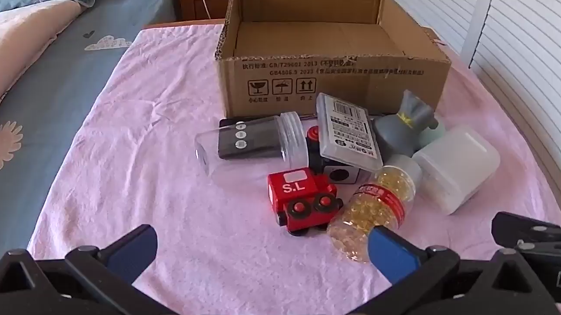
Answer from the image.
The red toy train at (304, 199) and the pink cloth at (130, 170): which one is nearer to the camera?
The red toy train
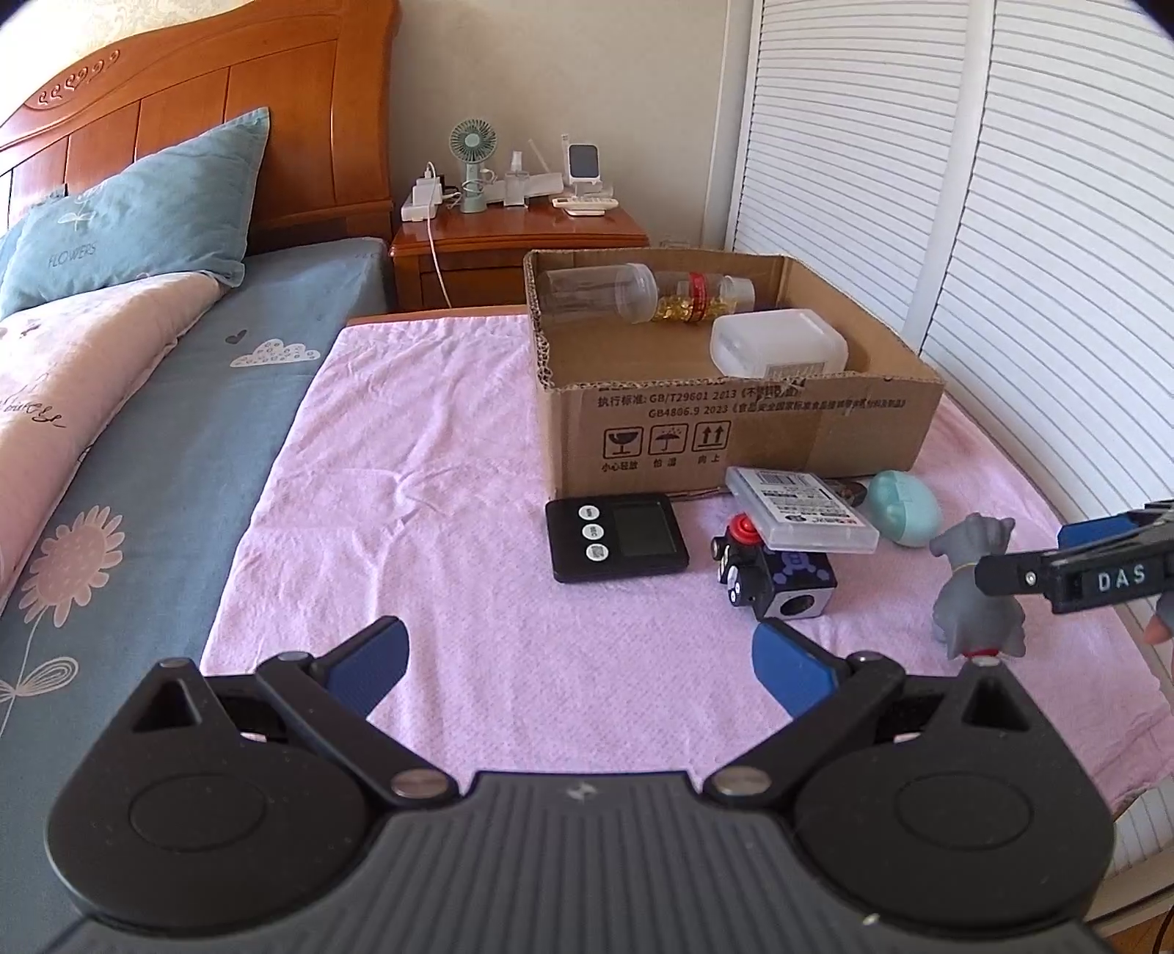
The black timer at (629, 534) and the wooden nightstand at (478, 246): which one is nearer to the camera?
The black timer
